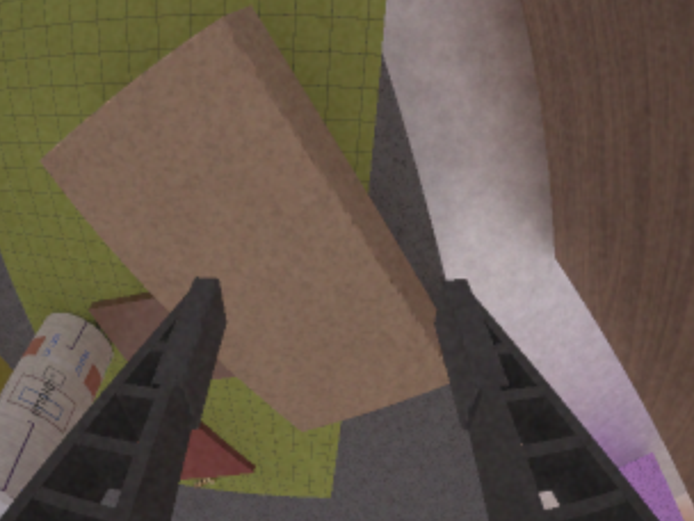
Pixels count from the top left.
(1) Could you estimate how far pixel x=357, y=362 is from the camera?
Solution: 196 mm.
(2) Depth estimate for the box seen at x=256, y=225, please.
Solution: The depth is 150 mm.
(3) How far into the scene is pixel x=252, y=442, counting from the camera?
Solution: It's 334 mm away.
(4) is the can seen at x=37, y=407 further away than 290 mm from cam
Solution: No
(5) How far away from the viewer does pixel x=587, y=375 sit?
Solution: It's 1443 mm away.
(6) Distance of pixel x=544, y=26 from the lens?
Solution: Approximately 656 mm.
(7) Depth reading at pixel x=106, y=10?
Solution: The camera is 143 mm from pixel x=106, y=10.
